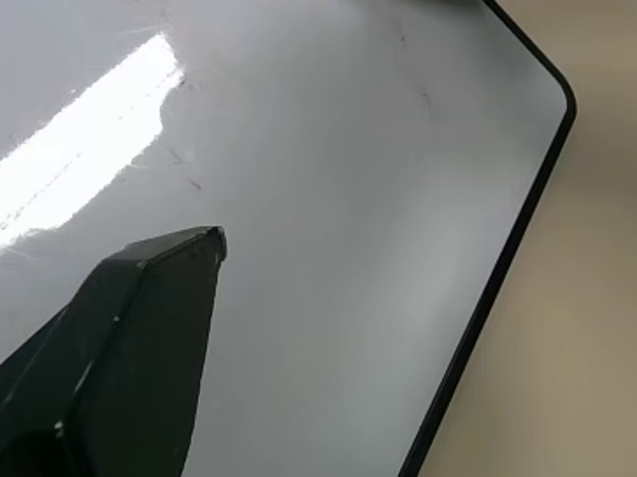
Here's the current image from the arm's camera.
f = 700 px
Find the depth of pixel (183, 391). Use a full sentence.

The estimated depth of pixel (183, 391) from the camera is 8.9 cm.

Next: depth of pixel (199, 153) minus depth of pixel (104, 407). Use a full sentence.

The difference in camera distance, pixel (199, 153) minus pixel (104, 407), is 11.1 cm.

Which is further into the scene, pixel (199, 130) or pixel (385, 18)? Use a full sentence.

Between pixel (199, 130) and pixel (385, 18), the more distant from the lens is pixel (385, 18).

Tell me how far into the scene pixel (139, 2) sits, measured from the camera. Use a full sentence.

The photo places pixel (139, 2) at a depth of 18.2 cm.

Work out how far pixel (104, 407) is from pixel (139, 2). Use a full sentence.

distance from pixel (104, 407) to pixel (139, 2) is roughly 14.0 cm

